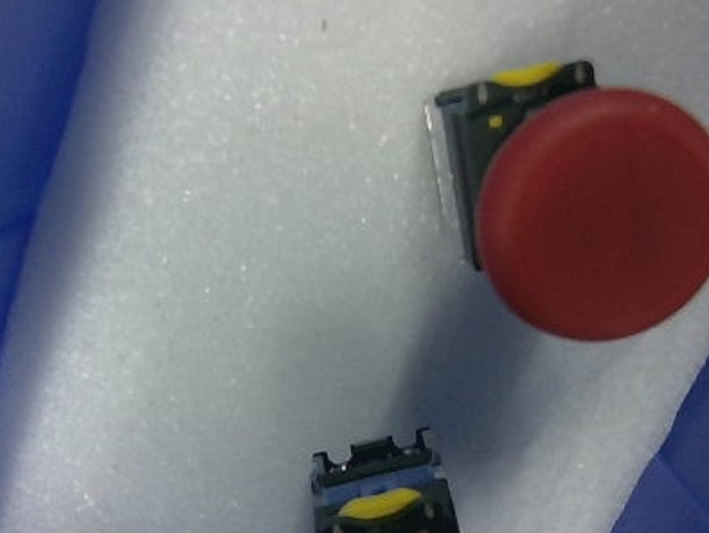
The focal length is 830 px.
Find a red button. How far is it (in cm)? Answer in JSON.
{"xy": [605, 198], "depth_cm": 12.1}
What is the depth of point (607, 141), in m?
0.119
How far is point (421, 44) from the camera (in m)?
0.191
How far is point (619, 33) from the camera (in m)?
0.191
